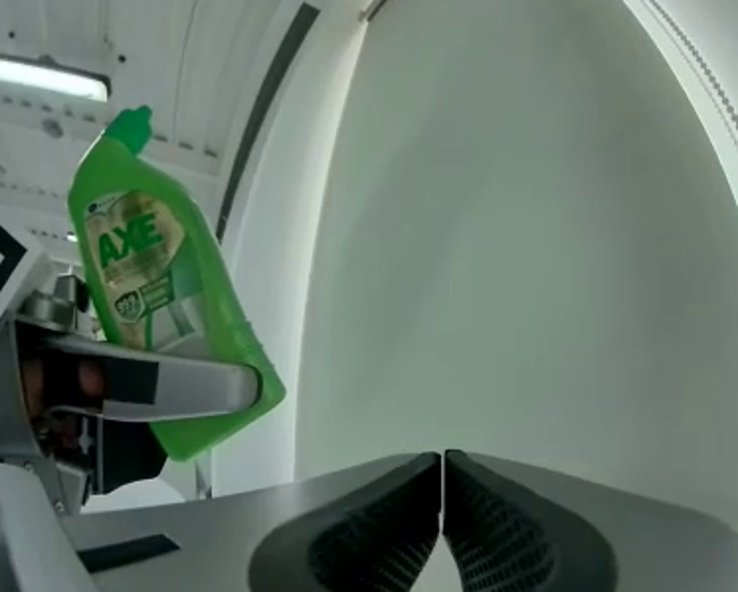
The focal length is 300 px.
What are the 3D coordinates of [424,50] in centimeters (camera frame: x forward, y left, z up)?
(53.1, -9.4, 52.8)

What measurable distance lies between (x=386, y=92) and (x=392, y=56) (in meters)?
0.18

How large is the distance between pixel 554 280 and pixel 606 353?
7.2cm

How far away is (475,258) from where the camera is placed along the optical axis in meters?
0.29

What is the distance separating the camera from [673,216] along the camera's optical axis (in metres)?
0.13

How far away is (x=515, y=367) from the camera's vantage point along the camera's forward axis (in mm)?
225

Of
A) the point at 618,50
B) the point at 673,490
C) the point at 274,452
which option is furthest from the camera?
the point at 274,452

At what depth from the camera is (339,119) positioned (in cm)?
98.8

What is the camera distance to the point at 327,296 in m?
0.66

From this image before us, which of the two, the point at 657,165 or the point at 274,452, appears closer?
the point at 657,165

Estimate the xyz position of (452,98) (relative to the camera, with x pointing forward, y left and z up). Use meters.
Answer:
(0.391, -0.113, 0.301)

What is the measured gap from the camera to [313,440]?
0.60m

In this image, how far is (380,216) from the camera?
19.72 inches

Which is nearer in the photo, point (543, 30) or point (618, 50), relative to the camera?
point (618, 50)

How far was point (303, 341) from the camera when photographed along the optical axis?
0.78 metres

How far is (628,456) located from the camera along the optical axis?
13.1cm

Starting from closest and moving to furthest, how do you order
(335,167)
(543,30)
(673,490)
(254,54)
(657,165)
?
(673,490) → (657,165) → (543,30) → (335,167) → (254,54)

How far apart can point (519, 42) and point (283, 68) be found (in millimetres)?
2075

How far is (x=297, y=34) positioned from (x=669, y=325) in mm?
2255

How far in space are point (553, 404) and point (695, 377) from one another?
103mm

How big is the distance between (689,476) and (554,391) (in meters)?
0.11

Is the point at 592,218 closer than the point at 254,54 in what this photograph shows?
Yes

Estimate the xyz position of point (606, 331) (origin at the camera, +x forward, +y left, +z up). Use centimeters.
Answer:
(16.2, -16.0, -2.5)
